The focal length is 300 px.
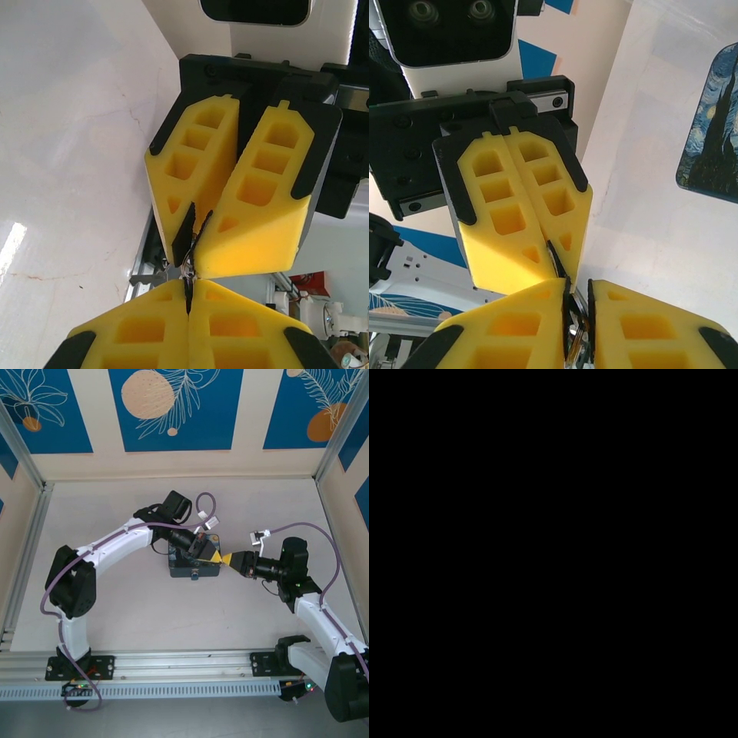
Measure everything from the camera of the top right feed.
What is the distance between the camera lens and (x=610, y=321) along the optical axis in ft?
0.212

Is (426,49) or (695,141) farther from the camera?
(695,141)

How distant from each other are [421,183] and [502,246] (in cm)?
6.9

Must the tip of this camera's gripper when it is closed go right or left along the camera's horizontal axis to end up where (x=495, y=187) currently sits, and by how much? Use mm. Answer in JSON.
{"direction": "left", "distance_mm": 29}

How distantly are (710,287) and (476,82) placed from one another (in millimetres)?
284

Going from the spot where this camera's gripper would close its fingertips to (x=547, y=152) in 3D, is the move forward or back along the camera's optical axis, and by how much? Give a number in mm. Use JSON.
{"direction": "forward", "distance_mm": 28}

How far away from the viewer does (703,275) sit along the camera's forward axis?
0.301 m

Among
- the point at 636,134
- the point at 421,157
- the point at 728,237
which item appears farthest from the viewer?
the point at 636,134

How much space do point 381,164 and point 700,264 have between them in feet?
0.995

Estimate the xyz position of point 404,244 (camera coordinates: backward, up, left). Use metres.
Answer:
(-0.431, -0.084, 0.206)

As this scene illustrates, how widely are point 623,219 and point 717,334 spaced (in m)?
0.441

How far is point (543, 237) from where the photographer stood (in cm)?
10.2

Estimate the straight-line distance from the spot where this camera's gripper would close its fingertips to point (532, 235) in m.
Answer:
0.024

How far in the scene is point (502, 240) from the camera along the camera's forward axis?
0.099 meters

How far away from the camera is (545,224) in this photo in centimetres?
10.5

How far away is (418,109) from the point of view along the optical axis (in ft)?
0.402

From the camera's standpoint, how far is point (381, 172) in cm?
13.4

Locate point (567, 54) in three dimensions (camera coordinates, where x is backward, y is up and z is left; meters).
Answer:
(-0.789, 0.343, -0.038)

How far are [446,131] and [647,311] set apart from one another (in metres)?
0.098

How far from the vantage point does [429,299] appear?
0.453 m

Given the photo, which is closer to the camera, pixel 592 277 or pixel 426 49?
pixel 426 49

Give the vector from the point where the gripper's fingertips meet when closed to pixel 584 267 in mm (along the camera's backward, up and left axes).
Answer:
(-493, -128, -53)

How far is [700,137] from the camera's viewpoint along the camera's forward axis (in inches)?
9.89

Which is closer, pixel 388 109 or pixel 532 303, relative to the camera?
pixel 532 303

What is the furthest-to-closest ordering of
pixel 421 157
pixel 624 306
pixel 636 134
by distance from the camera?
pixel 636 134 → pixel 421 157 → pixel 624 306

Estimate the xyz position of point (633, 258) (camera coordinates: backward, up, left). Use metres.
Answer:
(-0.431, -0.108, -0.117)

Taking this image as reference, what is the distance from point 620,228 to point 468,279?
0.831 feet
